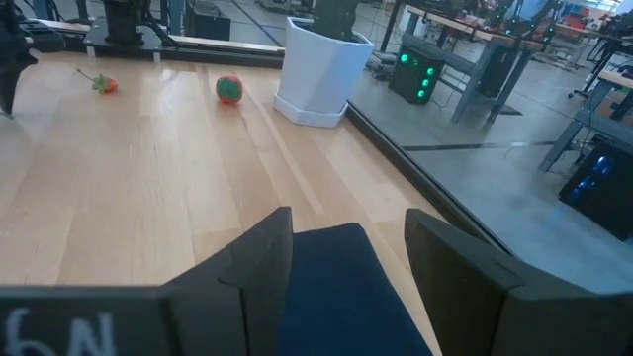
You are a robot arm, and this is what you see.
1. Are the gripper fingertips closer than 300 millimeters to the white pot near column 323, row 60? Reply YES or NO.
NO.
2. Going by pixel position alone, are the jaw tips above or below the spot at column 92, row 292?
In the picture, the jaw tips are above the spot at column 92, row 292.
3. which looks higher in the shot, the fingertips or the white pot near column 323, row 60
The white pot near column 323, row 60 is higher in the shot.
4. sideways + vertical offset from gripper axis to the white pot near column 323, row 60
1 millimeter right and 49 millimeters up.
